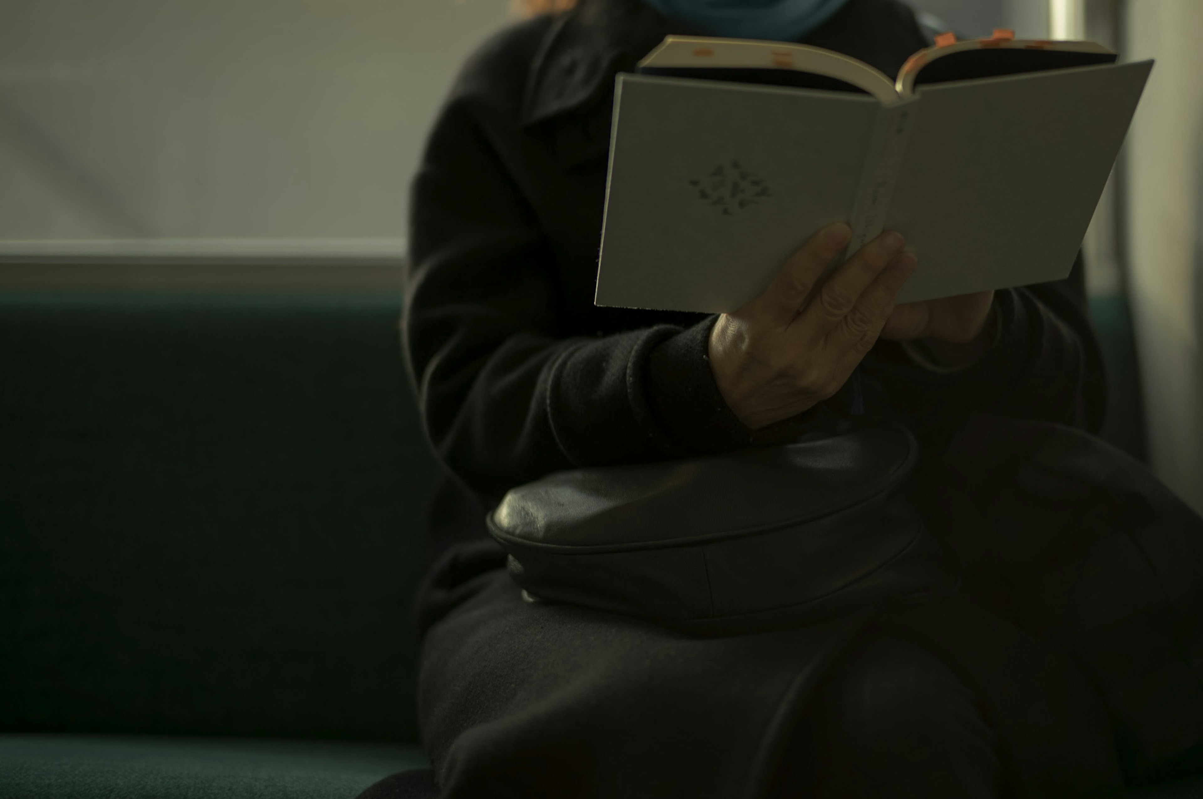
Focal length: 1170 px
- the depth at the open book at 856,161? Round it. Spell it out.
- twenty-three inches
- What's the camera depth reading for the black leather bag? Round it. Spell it out.
- twenty-five inches
- depth from camera for the surface at 869,552
Round it. Spell it out.
- twenty-six inches
- how far away is the surface at 897,588 from the camera in this shot
Round it. Spell it out.
- twenty-six inches
